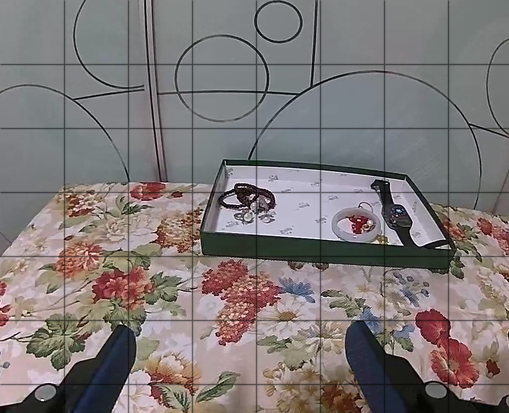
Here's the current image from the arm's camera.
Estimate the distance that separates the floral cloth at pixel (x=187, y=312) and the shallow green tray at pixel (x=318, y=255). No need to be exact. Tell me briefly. 0.16 metres or so.
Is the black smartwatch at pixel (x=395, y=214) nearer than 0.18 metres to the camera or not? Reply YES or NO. NO.
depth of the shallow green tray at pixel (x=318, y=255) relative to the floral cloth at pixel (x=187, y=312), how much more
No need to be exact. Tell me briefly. Roughly 0.06 metres.
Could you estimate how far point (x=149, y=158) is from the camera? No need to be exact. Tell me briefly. I'd estimate 0.53 metres.
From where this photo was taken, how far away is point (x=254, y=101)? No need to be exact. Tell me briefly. That's 0.48 metres.
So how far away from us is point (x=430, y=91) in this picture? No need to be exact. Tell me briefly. That's 0.44 metres.
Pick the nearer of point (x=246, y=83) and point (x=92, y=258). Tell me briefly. I'd say point (x=92, y=258).
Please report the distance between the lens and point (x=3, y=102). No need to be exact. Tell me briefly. Somewhere near 0.46 metres.
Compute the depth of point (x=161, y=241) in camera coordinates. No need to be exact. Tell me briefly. 0.38 metres from the camera.
